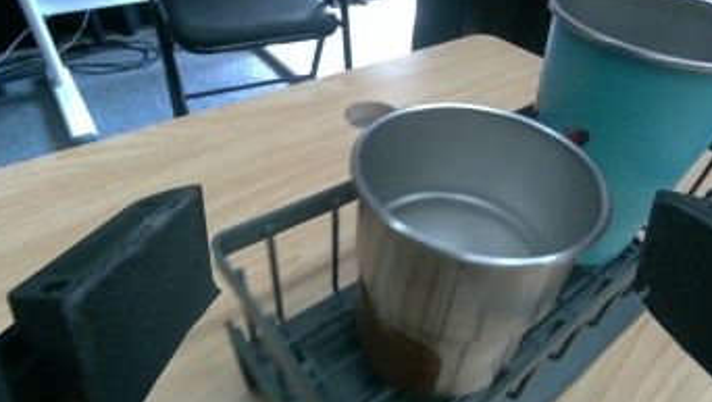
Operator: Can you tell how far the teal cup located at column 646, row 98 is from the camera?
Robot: 146 millimetres
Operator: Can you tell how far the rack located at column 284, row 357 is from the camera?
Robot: 122 millimetres
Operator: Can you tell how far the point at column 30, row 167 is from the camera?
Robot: 328 millimetres
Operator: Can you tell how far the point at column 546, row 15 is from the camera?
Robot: 1379 millimetres
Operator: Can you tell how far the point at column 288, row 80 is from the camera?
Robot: 1435 millimetres
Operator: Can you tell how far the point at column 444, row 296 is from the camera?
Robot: 122 millimetres
